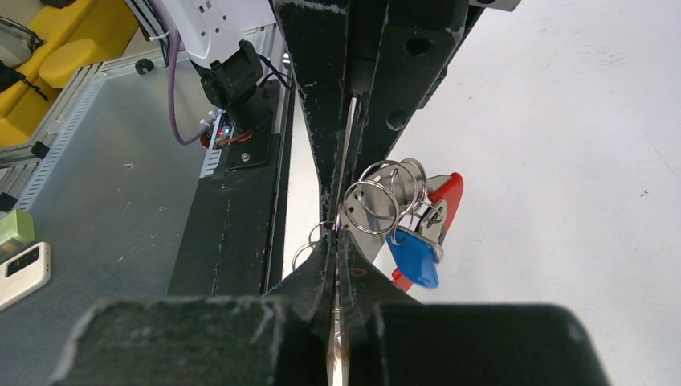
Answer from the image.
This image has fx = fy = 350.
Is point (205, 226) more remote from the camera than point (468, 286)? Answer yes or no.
yes
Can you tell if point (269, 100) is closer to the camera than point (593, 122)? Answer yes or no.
no
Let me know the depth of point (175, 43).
around 0.463m
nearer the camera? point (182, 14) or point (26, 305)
point (182, 14)
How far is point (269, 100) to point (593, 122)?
around 0.479m
